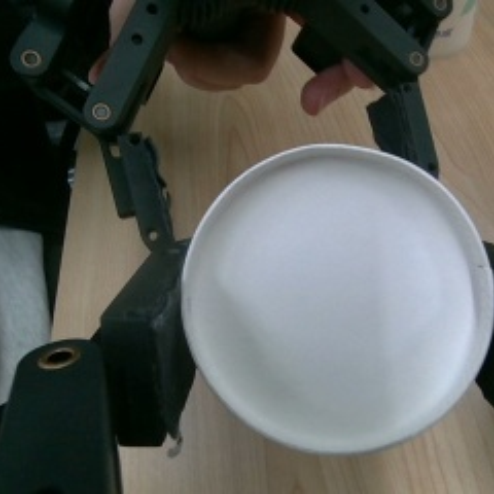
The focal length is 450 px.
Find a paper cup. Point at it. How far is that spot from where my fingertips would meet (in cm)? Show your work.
Where the fingertips would meet: at (326, 280), depth ≈ 11.2 cm
Paper cup: at (338, 291), depth ≈ 8.1 cm
Ahead = object depth − fingertip depth = 8.1 − 11.2 = -3.1 cm
Right of the fingertips ≈ 0.0 cm
Down from the fingertips ≈ 0.0 cm
Distance = √(ahead² + right² + down²) = √((-3.1)² + 0.0² + 0.0²) = 3.1 cm
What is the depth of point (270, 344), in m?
0.080
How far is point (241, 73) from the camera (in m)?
0.197
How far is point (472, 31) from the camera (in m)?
0.326
